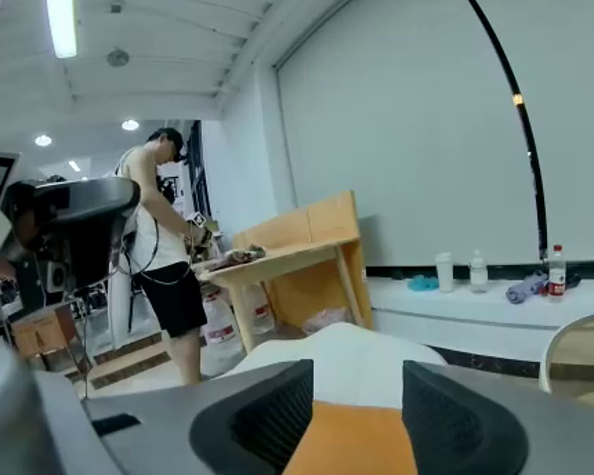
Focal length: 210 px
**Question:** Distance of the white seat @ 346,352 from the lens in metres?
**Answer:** 0.498 m, roughly.

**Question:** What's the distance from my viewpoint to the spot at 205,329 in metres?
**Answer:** I'd say 1.528 m.

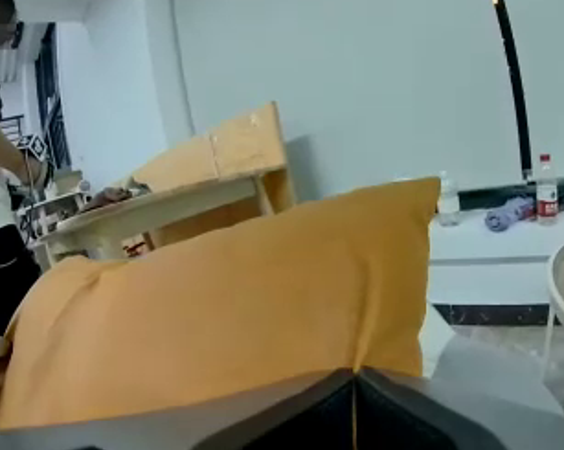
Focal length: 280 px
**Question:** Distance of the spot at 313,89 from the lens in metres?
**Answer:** 1.184 m, roughly.

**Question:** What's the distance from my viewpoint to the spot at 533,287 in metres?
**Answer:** I'd say 0.648 m.

